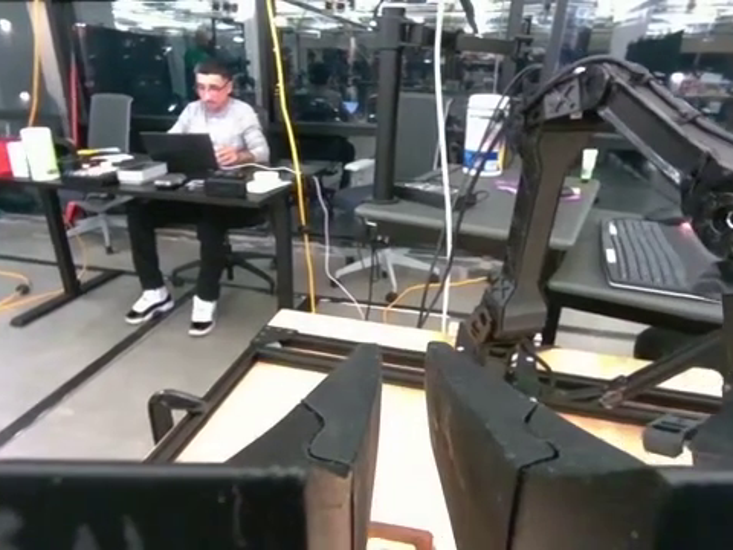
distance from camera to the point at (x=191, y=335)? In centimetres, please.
I'd say 258.1 centimetres.
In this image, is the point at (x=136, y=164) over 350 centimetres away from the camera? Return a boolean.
false
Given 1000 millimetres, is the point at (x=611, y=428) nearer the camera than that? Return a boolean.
true
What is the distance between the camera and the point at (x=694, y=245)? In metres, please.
About 1.089 metres.
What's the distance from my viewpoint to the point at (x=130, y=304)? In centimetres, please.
Approximately 289.6 centimetres.
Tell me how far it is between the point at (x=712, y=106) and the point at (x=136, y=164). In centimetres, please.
That's roughly 327.7 centimetres.
